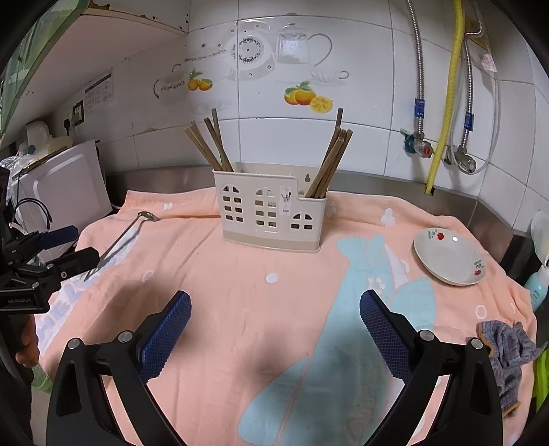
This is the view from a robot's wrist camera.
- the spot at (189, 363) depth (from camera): 20.3 cm.
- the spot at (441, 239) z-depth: 37.1 cm.
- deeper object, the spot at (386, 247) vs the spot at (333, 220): The spot at (333, 220).
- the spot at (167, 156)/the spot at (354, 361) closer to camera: The spot at (354, 361).
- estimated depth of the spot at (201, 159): 47.4 cm.
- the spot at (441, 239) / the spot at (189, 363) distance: 52.9 cm.
